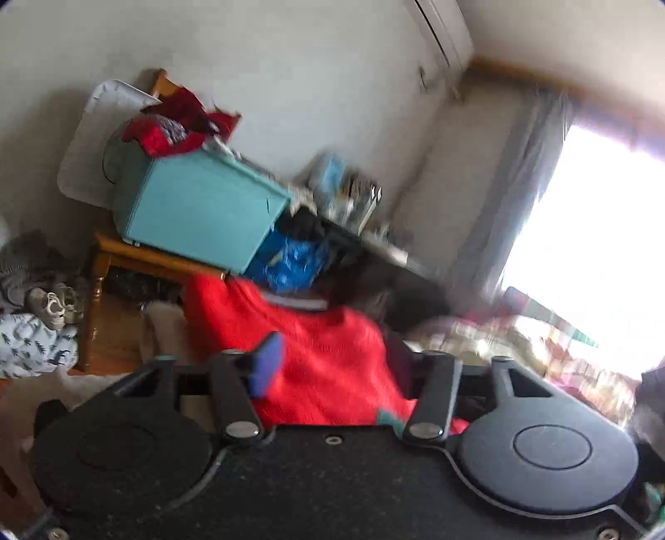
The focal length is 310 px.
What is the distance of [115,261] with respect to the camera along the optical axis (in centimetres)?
69.0

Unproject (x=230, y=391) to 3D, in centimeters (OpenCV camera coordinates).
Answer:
(-2.9, 3.5, 7.9)

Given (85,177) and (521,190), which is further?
(521,190)

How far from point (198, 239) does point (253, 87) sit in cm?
78.0

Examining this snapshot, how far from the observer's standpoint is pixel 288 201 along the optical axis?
37.61 inches

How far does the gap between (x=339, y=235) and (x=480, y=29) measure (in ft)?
6.173

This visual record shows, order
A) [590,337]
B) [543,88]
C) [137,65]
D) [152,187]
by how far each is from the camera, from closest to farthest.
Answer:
[152,187], [137,65], [590,337], [543,88]

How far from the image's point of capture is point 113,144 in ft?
2.384

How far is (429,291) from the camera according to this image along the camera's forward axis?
6.122ft

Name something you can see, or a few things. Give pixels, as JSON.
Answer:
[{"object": "red garment", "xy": [316, 345]}]

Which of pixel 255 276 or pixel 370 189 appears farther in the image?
pixel 370 189

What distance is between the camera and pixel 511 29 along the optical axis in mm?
1351

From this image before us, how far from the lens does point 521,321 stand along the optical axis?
111.1cm

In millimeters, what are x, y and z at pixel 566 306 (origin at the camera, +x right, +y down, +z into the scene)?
(1391, 230, 1469)

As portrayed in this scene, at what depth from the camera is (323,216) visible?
4.156 ft

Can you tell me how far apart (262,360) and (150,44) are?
4.117ft

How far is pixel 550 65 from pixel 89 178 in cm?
261.6

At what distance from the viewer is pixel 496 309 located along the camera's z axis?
5.120 feet
